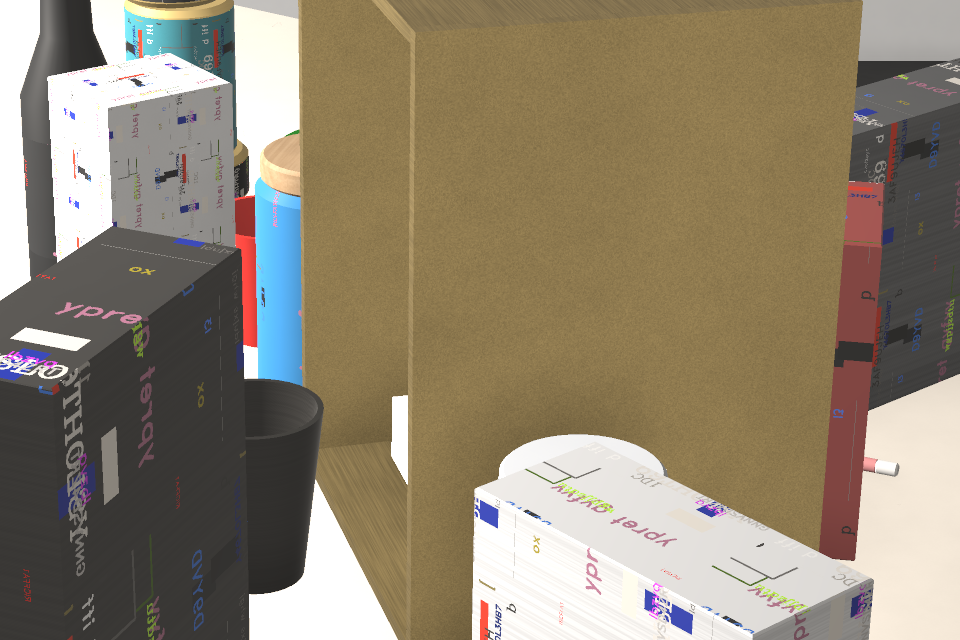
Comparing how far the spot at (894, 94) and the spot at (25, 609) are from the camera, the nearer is the spot at (25, 609).
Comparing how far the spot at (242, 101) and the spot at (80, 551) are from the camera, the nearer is the spot at (80, 551).
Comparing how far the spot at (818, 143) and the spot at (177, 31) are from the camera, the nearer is the spot at (818, 143).
